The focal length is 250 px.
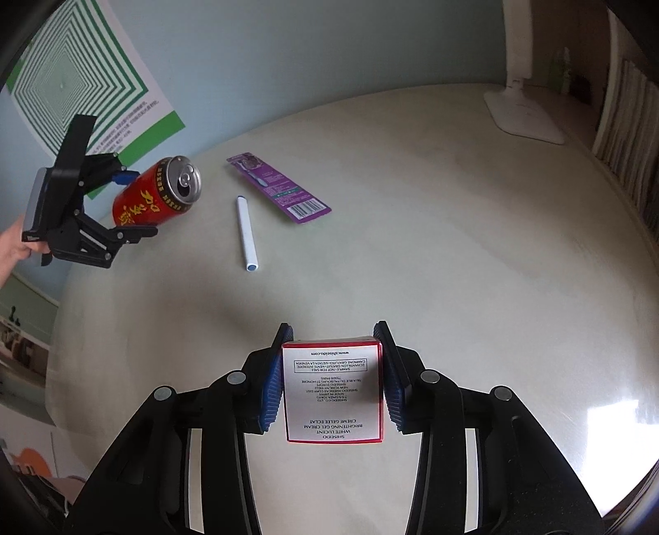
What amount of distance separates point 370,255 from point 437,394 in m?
0.17

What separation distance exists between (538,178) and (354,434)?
317 millimetres

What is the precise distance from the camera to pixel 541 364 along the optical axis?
0.442 feet

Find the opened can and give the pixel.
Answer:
[159, 194]

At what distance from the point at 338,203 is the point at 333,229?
36 millimetres

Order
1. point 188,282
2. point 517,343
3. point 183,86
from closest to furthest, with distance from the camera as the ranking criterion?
1. point 517,343
2. point 188,282
3. point 183,86

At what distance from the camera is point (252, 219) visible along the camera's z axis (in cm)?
29.5

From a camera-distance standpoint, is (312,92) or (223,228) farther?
(312,92)

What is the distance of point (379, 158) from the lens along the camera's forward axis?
28.8cm

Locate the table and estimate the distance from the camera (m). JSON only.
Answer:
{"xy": [453, 268], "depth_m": 0.196}

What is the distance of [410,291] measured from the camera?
0.649ft

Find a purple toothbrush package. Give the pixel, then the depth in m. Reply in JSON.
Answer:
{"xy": [278, 187], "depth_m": 0.295}

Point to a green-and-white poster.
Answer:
(78,78)

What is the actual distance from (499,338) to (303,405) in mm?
155

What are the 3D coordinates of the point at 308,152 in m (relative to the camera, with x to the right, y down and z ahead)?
(-0.036, -0.166, 0.337)

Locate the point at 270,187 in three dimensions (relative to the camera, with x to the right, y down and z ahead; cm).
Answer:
(-7.7, -9.9, 29.4)

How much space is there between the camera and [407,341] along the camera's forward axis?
0.18 m

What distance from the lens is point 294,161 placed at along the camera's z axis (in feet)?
1.10

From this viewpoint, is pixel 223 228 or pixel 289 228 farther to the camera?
pixel 223 228

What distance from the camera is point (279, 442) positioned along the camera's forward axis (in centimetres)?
16.3

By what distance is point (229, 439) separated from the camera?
0.163 feet

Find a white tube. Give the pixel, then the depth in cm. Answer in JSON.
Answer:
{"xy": [246, 233], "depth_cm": 27.2}
